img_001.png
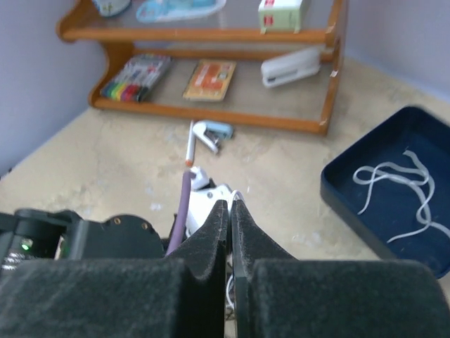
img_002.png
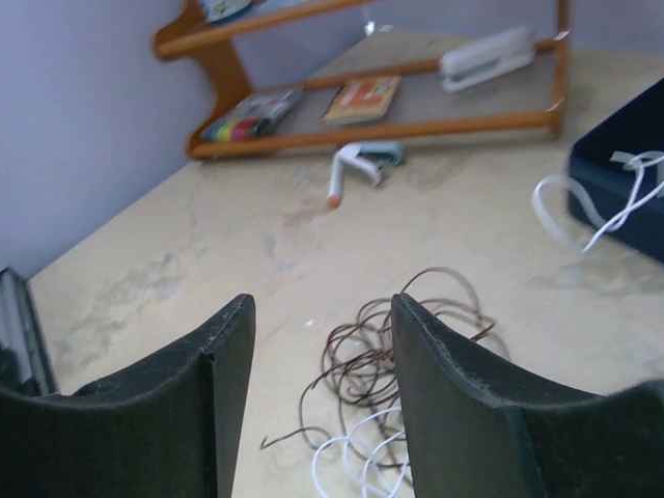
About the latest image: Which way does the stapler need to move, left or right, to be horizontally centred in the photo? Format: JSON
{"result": "left"}

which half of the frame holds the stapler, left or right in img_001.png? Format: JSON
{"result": "right"}

